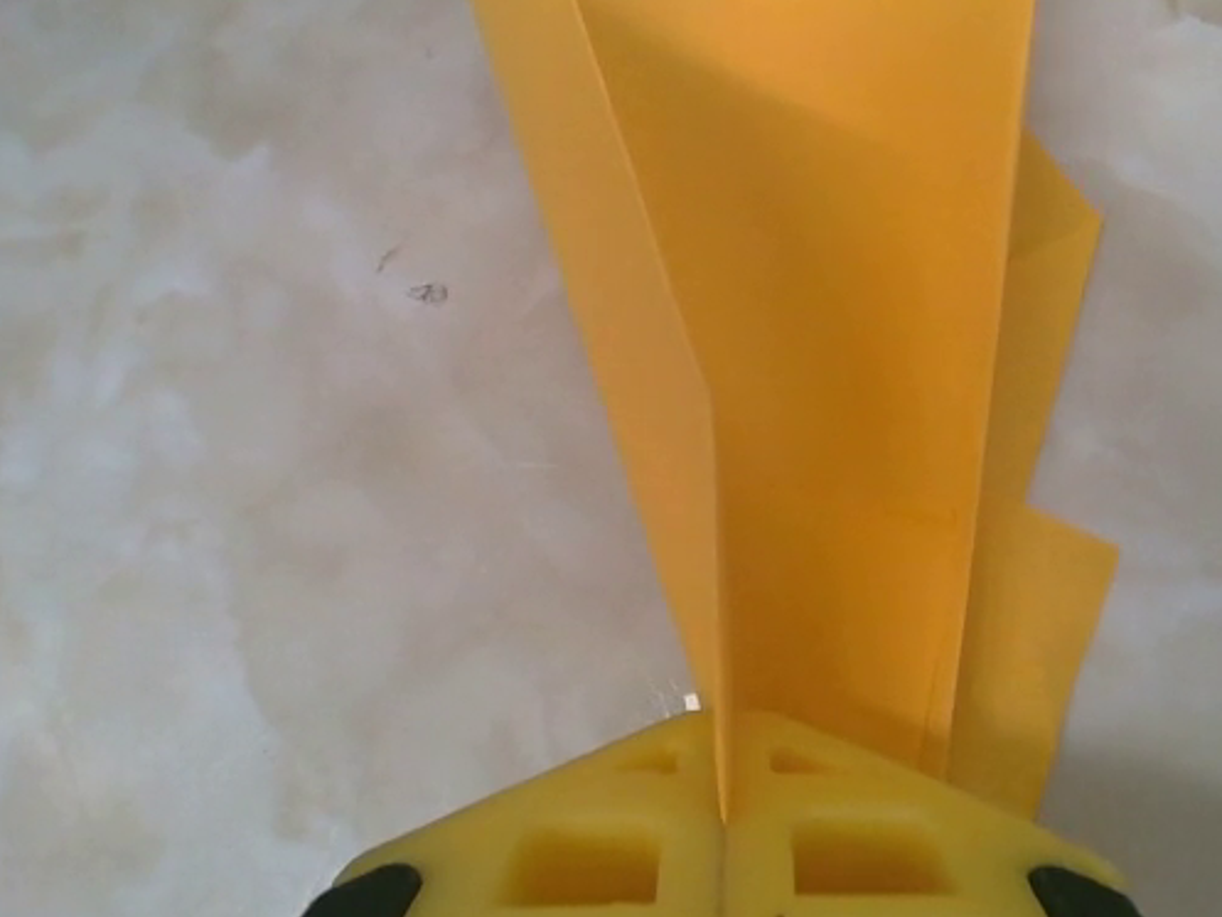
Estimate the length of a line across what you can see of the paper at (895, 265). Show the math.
Physical size ≈ 6.5 cm
Endpoints: (568, 293), (1088, 250)
Apparent size = √((1088 − 568)² + (293 − 250)²) = 522 px
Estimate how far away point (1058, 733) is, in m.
0.094
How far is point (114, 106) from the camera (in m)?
0.159
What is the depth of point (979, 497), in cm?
10.5
